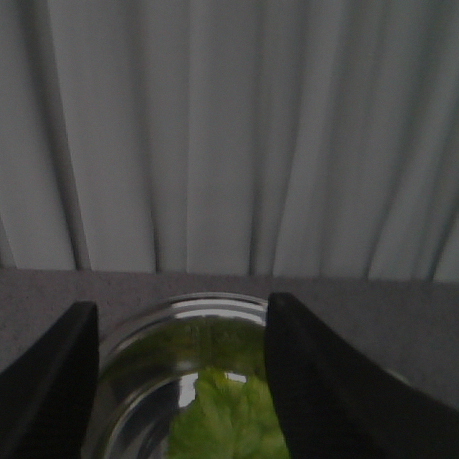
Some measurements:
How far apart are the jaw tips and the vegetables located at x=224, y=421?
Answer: 32.0 cm in a straight line.
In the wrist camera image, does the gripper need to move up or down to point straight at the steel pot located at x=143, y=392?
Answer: Move down in the image.
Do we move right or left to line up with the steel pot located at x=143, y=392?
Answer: Left.
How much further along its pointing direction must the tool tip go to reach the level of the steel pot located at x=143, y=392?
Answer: Still 23.8 cm.
